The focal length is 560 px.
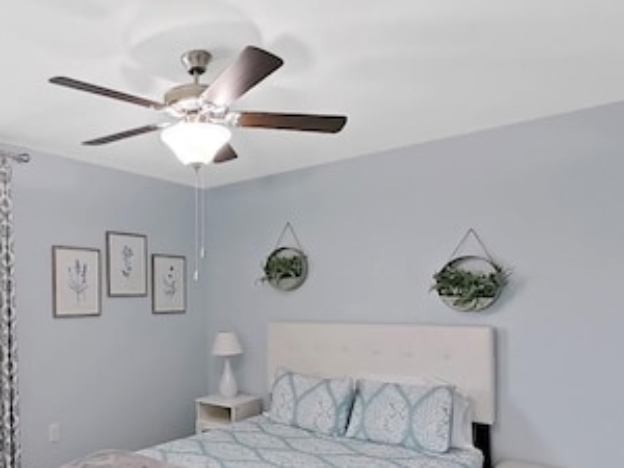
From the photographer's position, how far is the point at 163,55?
7.98 feet

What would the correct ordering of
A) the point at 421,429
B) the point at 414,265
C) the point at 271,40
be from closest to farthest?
the point at 271,40
the point at 421,429
the point at 414,265

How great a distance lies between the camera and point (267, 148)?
4092 mm

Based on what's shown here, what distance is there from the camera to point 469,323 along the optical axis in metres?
3.96

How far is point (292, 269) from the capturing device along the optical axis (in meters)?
4.61

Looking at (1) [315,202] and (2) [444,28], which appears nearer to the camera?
(2) [444,28]

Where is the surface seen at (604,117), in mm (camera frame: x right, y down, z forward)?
(1568, -613, 3735)

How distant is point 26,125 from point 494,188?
2957 mm

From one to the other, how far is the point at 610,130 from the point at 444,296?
1.27 metres

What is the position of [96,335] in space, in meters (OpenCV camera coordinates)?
(-1.66, 0.78, 4.01)

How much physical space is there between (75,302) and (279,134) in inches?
74.1

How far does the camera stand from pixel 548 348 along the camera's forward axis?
12.2 feet

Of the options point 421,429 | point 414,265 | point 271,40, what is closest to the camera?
point 271,40

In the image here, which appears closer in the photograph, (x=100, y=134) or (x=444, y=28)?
(x=444, y=28)

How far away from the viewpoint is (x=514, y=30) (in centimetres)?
261

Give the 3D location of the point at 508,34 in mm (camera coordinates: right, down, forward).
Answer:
(745, -784, 2647)

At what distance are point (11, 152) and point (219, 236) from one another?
2.05 meters

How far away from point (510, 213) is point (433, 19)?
1.80 metres

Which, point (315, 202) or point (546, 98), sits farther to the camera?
point (315, 202)

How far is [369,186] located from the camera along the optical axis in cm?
442

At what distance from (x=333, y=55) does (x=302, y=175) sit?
2114mm

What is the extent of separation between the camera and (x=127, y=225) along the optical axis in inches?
173

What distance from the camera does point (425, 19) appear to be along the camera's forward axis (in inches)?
95.8
